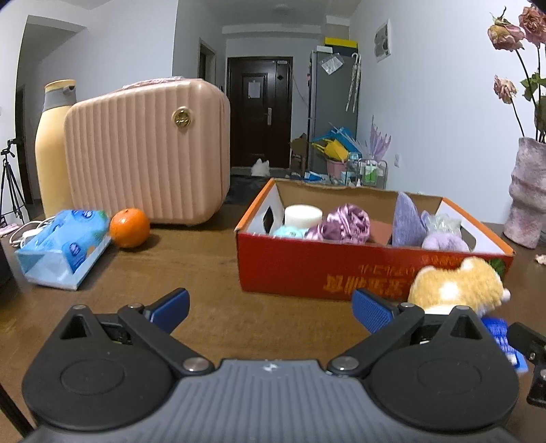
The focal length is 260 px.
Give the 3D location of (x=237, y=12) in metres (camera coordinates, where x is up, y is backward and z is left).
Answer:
(3.291, -2.828, 0.521)

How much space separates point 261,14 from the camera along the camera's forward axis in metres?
2.97

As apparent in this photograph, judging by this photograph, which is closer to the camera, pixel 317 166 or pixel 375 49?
pixel 375 49

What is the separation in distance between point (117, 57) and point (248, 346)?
319.2cm

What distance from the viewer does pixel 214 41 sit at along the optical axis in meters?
3.15

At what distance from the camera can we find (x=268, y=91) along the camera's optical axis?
4.16m

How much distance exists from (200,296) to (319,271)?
0.13 meters

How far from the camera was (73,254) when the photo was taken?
0.761ft

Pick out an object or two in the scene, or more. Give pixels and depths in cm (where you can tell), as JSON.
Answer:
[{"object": "pink suitcase", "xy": [147, 153], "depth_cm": 34.6}, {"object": "red box", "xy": [290, 269], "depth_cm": 24.3}, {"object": "tall yellow bottle", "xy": [55, 147]}, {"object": "lavender cloth", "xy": [408, 222], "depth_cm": 29.9}, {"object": "plush toy", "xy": [454, 286], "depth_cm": 17.4}, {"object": "lilac plush", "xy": [444, 242], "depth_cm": 26.7}]

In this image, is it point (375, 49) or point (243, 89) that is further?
point (243, 89)

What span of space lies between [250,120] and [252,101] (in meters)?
0.36

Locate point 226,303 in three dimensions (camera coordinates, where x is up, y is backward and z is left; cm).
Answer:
(-7.6, -24.7, 4.6)

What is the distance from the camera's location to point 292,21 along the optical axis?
3.20 meters

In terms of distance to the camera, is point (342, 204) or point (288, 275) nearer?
point (288, 275)

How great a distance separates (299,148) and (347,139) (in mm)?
1953

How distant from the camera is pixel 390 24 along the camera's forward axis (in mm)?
1391

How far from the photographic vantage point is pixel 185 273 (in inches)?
11.46

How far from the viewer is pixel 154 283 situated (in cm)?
27.0
